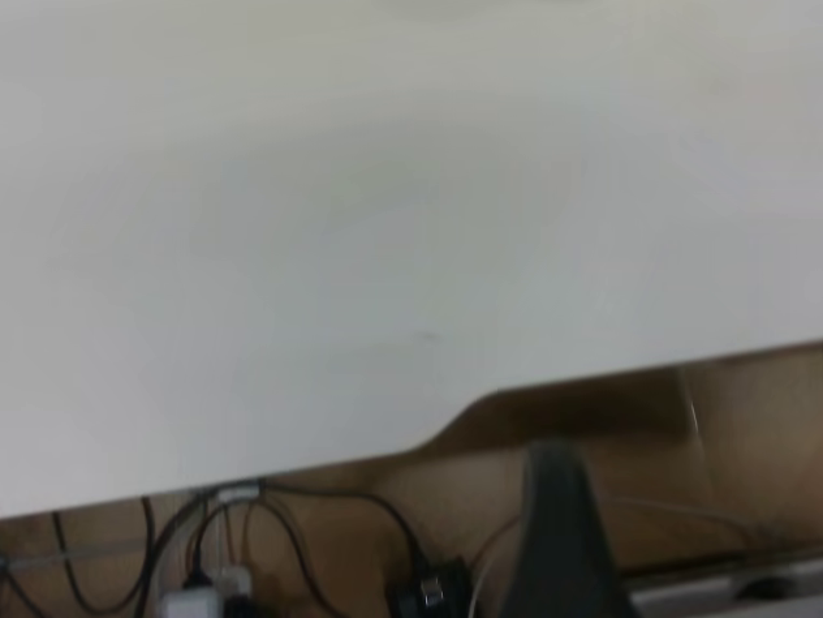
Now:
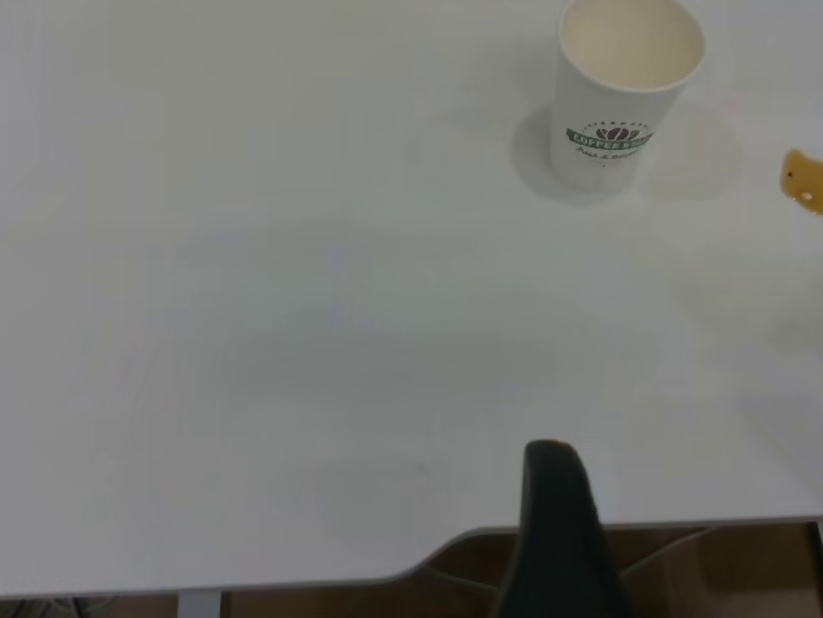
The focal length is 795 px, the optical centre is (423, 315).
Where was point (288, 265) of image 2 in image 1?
[253, 123]
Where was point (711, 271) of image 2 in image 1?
[730, 69]
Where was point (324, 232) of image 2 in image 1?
[288, 77]
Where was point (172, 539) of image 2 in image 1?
[185, 436]
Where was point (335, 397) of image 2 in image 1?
[328, 269]
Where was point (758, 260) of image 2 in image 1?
[783, 48]
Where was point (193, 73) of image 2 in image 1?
out of view
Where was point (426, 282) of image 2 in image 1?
[410, 124]
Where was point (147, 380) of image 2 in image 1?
[125, 274]
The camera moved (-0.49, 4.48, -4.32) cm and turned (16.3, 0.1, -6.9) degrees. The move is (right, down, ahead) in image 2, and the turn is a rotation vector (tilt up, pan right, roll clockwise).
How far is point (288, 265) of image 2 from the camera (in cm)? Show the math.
Same point in image 1: (253, 123)
Lens distortion: small
Without the rotation = (253, 123) rotated by (-16.3, -0.1, 6.9) degrees = (267, 334)
Parallax in y = 334 - 265 = 69 px
Pixels from centre = 334 - 315 = 19 px
Depth = (focal length * move down - pixels from centre * move ahead) / parallax = (795 * 4.48 - 19 * (-4.32)) / 69 = (3561.6 - (-82.08)) / 69 = 3643.68 / 69 = 52.8 cm
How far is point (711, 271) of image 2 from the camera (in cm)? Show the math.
Same point in image 1: (730, 69)
Lens distortion: small
Without the rotation = (730, 69) rotated by (-16.3, -0.1, 6.9) degrees = (730, 339)
Parallax in y = 339 - 271 = 68 px
Pixels from centre = 339 - 315 = 24 px
Depth = (focal length * move down - pixels from centre * move ahead) / parallax = (795 * 4.48 - 24 * (-4.32)) / 68 = (3561.6 - (-103.68)) / 68 = 3665.28 / 68 = 53.9 cm
